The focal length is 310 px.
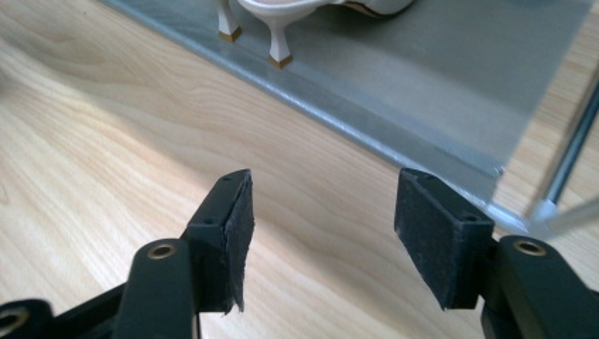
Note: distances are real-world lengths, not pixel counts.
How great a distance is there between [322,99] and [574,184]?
0.18 metres

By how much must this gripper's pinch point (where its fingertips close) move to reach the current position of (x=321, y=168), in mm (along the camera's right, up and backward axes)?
(7, 7, -104)

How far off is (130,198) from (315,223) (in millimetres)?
134

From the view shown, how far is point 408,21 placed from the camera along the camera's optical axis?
0.861 feet

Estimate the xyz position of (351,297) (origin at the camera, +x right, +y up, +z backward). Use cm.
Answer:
(3.1, -7.6, -18.1)

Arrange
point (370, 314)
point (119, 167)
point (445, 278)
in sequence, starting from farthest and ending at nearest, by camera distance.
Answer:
point (119, 167)
point (370, 314)
point (445, 278)

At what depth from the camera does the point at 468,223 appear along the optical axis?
0.07 meters

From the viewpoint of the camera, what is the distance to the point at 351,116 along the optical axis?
9.04 inches

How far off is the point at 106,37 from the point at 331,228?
0.908ft

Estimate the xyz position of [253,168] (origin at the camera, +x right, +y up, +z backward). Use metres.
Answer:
(-0.033, 0.000, -0.221)

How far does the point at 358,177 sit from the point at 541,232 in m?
0.11

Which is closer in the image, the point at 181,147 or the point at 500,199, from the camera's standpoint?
the point at 500,199

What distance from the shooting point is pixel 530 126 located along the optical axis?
0.705 ft

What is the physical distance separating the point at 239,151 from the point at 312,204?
6.8cm

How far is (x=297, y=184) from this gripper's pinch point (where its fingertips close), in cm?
10.1

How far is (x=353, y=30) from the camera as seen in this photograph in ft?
0.87

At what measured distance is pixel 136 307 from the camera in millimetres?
52

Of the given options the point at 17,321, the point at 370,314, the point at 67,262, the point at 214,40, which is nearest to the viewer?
the point at 17,321

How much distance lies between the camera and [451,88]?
0.23 m

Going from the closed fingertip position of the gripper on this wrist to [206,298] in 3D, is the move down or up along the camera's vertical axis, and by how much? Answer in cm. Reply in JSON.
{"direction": "down", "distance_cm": 2.4}

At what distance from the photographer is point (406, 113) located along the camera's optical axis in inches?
8.93

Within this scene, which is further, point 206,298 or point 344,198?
point 344,198

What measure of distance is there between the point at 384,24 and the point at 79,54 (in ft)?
0.92

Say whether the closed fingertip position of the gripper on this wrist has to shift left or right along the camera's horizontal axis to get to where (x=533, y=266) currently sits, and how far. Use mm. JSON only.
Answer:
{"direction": "right", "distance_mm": 37}

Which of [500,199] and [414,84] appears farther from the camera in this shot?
[414,84]

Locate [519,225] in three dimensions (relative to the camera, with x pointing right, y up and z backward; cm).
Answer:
(13.1, -3.3, -18.1)

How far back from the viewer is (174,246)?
6.7 cm
